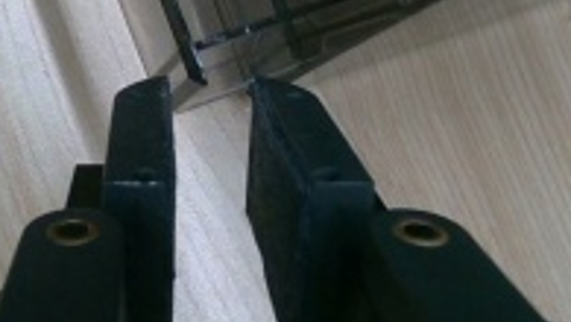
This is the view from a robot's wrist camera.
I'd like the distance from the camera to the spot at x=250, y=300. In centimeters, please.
16.7 centimeters
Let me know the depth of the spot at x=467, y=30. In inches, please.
7.8 inches
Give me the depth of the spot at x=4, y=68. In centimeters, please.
15.0 centimeters
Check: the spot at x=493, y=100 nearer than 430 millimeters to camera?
yep
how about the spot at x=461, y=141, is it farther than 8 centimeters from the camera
yep
